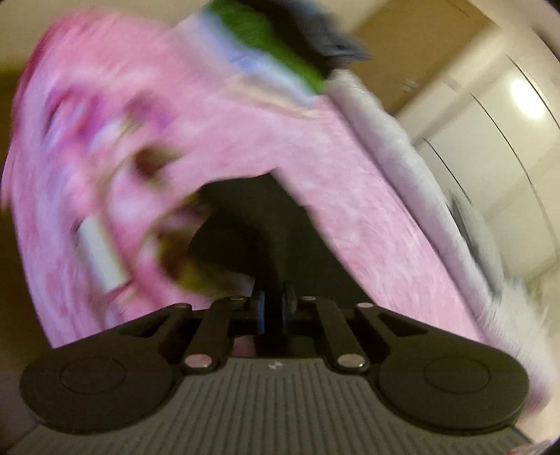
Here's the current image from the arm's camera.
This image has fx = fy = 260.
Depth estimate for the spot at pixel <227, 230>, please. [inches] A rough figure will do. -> Around 7 inches.
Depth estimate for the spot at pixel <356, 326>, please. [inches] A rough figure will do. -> Around 3 inches.
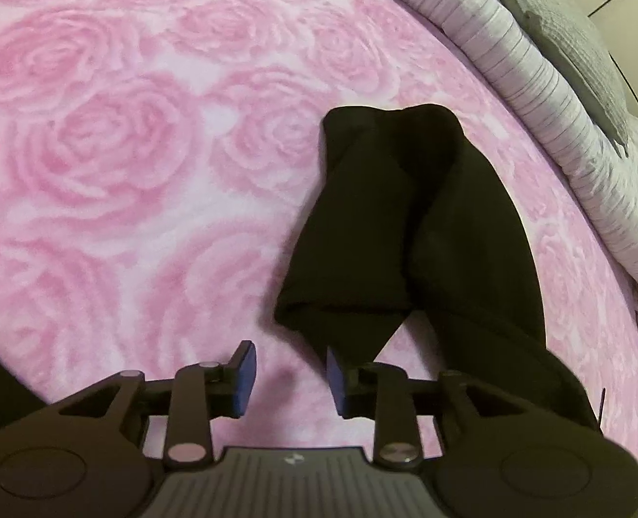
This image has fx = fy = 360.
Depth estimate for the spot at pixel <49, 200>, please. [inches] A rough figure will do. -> Around 6 inches.
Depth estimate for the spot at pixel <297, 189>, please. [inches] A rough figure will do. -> Around 10 inches.
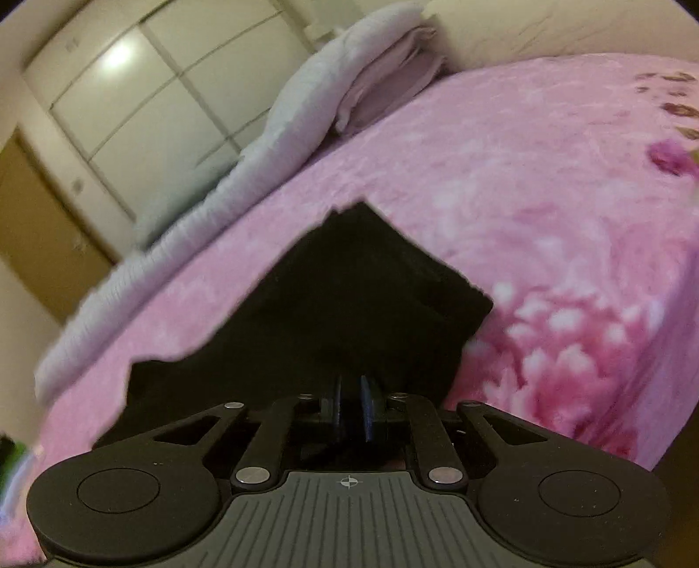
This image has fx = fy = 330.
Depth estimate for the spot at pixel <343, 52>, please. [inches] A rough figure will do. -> Around 29 inches.
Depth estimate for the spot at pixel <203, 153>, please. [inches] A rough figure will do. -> Around 77 inches.
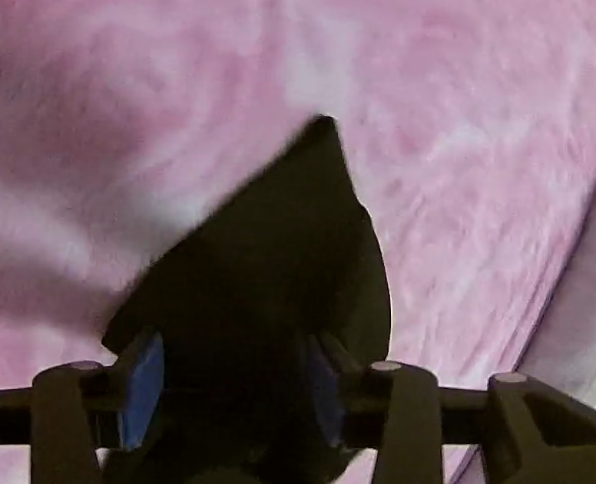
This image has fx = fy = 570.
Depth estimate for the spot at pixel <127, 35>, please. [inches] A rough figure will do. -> Around 5 inches.
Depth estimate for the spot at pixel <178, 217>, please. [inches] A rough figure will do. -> Around 6 inches.
